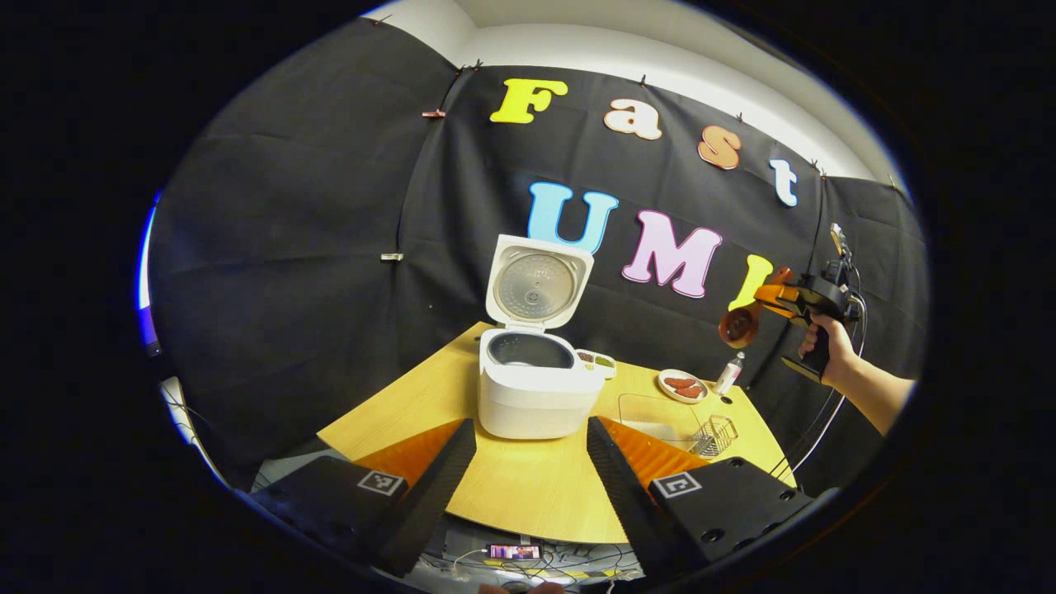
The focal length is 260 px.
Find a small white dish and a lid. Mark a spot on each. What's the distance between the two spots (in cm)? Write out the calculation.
Small white dish: at (665, 374), depth ~ 85.4 cm
Lid: at (540, 269), depth ~ 62.6 cm
Gap in the image plane ~ 61.9 cm
Depth gap = 85.4 - 62.6 = 22.8 cm
Distance = sqrt(gap in the image plane**2 + depth gap**2) = sqrt(61.9**2 + 22.8**2) = 66.0 cm
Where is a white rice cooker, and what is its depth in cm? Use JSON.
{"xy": [540, 384], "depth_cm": 42.1}
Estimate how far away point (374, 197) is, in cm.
75.1
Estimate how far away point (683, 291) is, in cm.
90.0
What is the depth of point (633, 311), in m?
0.955
